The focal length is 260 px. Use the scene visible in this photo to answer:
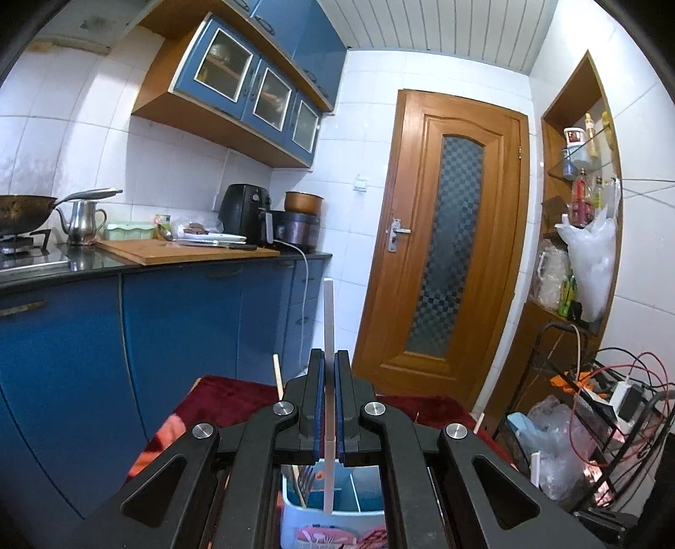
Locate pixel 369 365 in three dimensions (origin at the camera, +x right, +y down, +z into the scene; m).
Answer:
(0.228, 0.462, 1.514)

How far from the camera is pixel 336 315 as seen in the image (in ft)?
5.362

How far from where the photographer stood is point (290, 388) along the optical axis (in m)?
0.093

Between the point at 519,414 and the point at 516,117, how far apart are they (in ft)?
5.318

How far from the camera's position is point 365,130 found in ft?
4.606

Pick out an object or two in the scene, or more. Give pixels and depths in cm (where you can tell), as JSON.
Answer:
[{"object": "bench", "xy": [81, 256]}, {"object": "wok", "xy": [22, 210]}, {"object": "wooden door", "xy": [448, 245], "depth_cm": 131.3}]

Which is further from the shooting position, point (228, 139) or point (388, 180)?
point (388, 180)

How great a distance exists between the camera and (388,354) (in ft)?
4.833

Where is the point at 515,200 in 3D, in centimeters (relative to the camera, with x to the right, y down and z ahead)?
(104.7, -50.4, 115.6)

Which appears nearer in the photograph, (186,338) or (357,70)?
(186,338)

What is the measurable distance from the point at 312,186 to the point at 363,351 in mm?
1075

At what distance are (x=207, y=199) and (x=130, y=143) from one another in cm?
54.5

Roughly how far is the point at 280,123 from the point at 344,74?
2.660 ft

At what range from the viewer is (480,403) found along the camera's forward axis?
1.326 metres

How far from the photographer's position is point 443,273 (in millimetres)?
1341

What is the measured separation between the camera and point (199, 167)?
3.526 feet

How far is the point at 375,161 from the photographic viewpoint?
1416 mm
